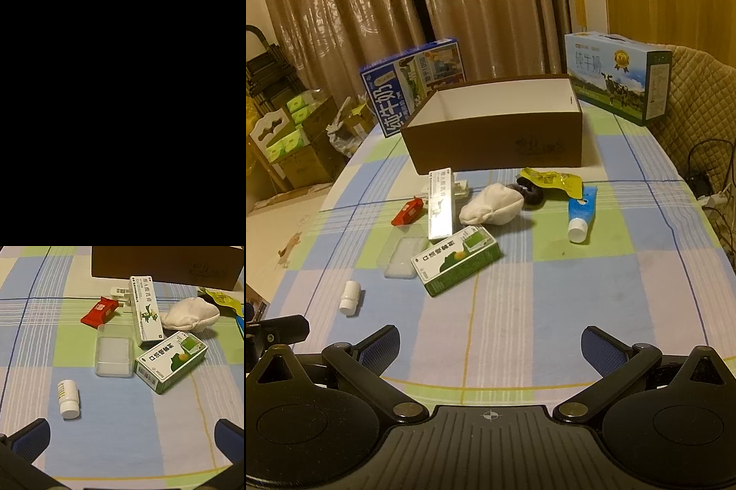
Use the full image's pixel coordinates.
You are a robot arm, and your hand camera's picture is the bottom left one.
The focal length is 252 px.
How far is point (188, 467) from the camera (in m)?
0.298
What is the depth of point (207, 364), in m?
0.414
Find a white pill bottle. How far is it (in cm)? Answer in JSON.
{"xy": [68, 399], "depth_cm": 31.3}
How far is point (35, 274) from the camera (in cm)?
52.0
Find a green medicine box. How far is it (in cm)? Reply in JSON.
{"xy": [170, 362], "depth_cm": 36.6}
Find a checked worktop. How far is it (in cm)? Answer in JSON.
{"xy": [105, 415], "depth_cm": 33.6}
